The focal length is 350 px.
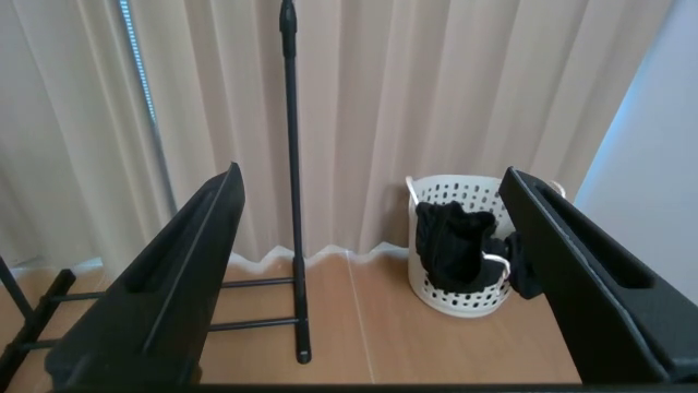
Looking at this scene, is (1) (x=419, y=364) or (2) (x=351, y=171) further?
(2) (x=351, y=171)

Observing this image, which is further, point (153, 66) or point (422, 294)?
point (422, 294)

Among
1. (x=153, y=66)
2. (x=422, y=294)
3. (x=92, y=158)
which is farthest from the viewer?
(x=422, y=294)

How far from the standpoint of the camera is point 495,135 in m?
1.14

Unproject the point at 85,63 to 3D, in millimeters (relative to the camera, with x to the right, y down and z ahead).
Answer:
(-654, -334, 873)

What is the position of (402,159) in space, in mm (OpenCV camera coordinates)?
(185, -122, 1162)

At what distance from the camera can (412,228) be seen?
1.09 meters

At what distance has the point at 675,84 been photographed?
95.8 cm

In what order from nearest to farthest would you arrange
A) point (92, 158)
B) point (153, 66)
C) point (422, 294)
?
point (153, 66), point (92, 158), point (422, 294)

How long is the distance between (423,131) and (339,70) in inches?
12.34

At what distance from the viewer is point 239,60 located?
0.91 metres

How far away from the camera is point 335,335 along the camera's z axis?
104.7 centimetres

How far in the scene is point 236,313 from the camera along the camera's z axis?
3.584ft

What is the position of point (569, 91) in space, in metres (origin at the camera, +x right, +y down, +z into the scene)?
(0.686, -0.325, 1.074)

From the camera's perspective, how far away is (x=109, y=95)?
36.33 inches

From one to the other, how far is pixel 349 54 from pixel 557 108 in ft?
2.23

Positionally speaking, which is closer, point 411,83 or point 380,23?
point 380,23

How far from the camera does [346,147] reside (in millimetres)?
1123

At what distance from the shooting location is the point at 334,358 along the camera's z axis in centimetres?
98.6

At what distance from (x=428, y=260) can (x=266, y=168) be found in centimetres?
57.4

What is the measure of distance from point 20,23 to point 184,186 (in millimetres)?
503

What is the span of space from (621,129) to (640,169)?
147 mm

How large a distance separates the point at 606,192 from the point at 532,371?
0.65 metres
